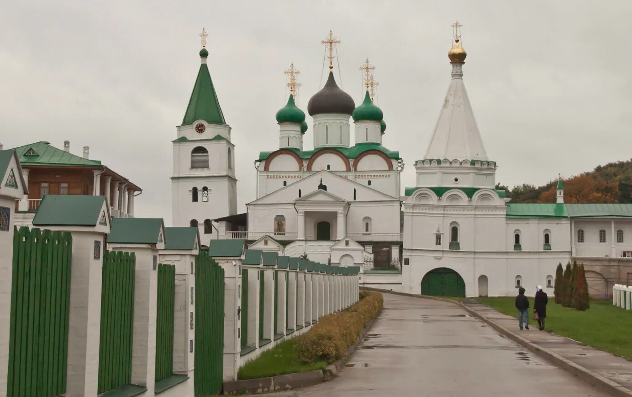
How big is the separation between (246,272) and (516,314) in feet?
63.2

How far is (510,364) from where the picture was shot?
16.3 meters

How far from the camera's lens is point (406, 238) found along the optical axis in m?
61.0

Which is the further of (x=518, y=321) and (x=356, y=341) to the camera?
(x=518, y=321)

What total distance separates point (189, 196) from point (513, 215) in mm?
24405

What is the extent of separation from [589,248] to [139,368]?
55361 millimetres

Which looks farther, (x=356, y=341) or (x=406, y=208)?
(x=406, y=208)

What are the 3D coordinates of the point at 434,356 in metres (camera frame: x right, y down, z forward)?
(2.26, 3.00, 17.77)

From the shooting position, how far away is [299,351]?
15331mm

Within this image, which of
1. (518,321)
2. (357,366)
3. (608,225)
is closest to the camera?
(357,366)

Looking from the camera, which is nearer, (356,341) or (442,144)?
(356,341)

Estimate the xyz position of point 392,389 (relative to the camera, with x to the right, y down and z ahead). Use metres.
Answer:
(1.04, 2.59, 12.74)

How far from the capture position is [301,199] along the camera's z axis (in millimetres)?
64299

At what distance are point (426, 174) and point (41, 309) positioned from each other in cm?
5532

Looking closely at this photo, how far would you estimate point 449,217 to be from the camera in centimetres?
6116

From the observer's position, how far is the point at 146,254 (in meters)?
9.71

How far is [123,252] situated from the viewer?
9.31 metres

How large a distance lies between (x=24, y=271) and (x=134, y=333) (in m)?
2.97

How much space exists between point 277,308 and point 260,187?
5389cm

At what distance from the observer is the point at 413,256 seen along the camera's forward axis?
6074 cm

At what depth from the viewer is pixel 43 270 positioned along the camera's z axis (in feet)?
24.0

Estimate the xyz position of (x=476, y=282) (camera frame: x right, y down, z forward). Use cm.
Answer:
(1042, 548, 6050)

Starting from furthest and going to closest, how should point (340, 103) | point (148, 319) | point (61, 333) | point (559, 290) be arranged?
point (340, 103) → point (559, 290) → point (148, 319) → point (61, 333)
